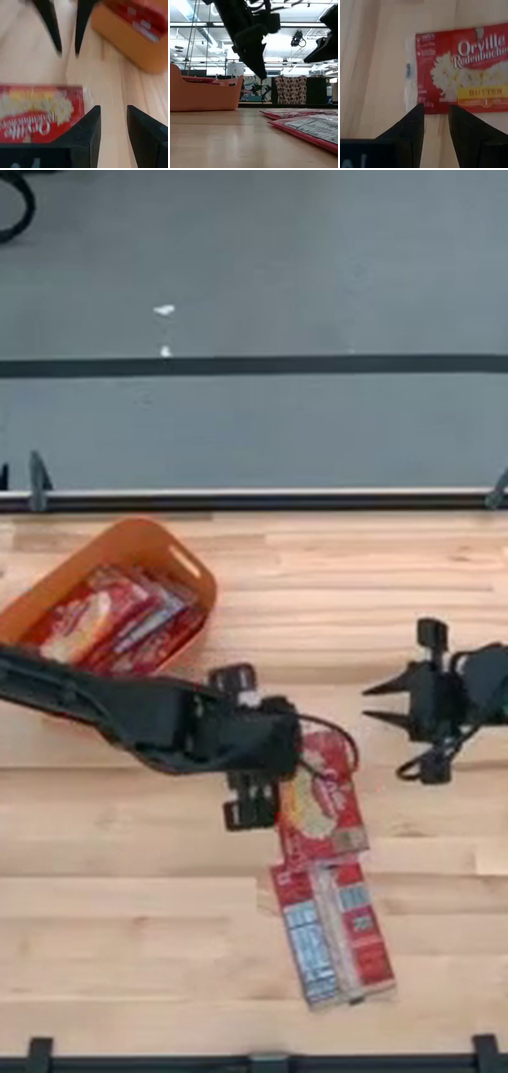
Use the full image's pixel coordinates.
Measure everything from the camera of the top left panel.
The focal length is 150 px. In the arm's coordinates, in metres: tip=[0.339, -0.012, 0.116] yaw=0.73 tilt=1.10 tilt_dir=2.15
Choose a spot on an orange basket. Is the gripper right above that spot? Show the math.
Orange basket: at (149, 44)
Spot straight below the gripper: (82, 160)
Offset right in the image ≈ 0.103 m
Offset up in the image ≈ 0.202 m
Image right, in the arm's axes = (cos(yaw), sin(yaw)) = (cos(0.73), sin(0.73)) = (0.745, 0.667)
Image up, in the arm's axes = (-sin(yaw), cos(yaw)) = (-0.667, 0.745)
Move = offset right × image right + offset up × image up = 0.103 × (0.745, 0.667) + 0.202 × (-0.667, 0.745) = (-0.058, 0.219) m
Target = tip + move = (0.339, -0.012) + (-0.058, 0.219) = (0.281, 0.207) m
Length of the move = √((-0.058)² + 0.219²) = 0.227 m
Lined up (within 0.02 m)? 0.227 ≥ 0.02, so no
